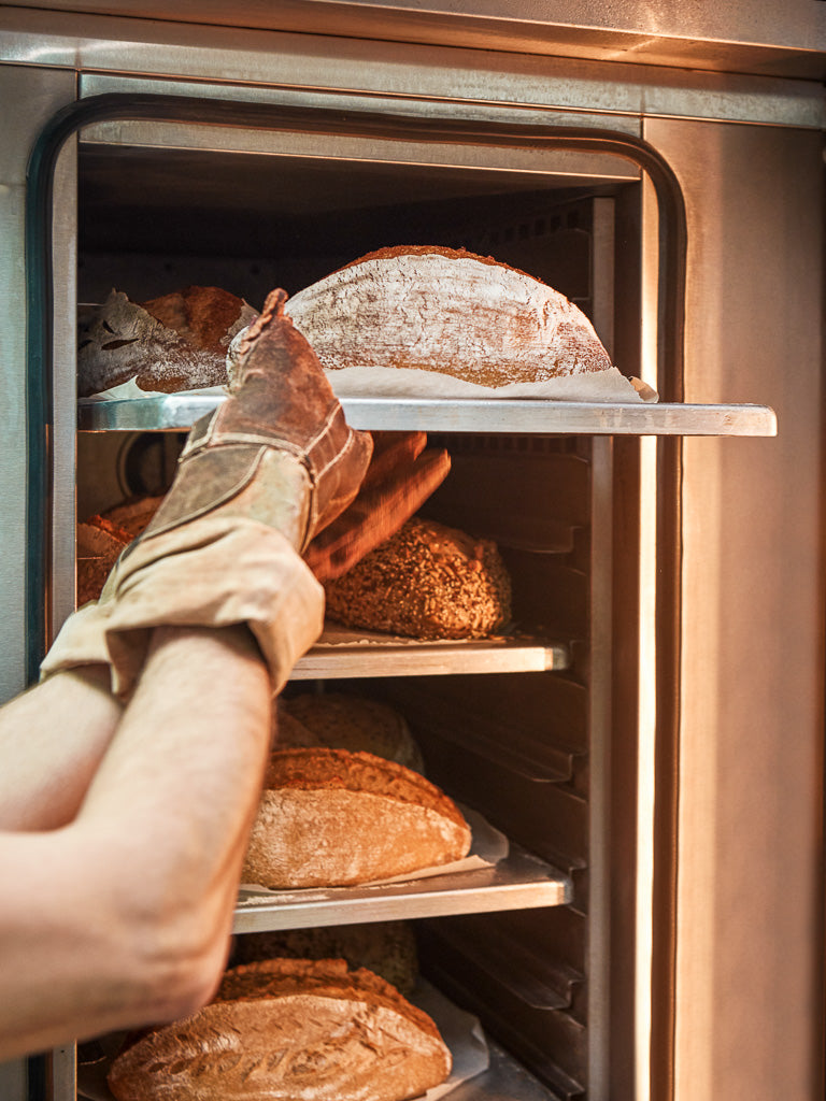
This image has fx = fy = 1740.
please estimate depth for the oven mitt at pixel x=236, y=518
(Unit: meters) Number only.
1.06
Find the difference in distance from the camera, point x=469, y=494 versus point x=184, y=5. (Unit: meters) Number only.
0.56
what is distance of the round floured loaf at pixel x=446, y=318 to the camera
(Unit: meters) Number only.
1.52
What is the distance between the camera and the white baking paper at pixel x=443, y=384, in meters? Number only.
1.45
Guess how far point x=375, y=86 is from the lens. (Unit: meters) Number only.
1.53
Please tell me the depth of point x=23, y=284 as seen from the camera. (Unit: meters) Number only.
1.48
What distance is there between the round floured loaf at pixel x=446, y=318 and the oven mitt at pixel x=236, y=518, in meters? Number only.
0.51
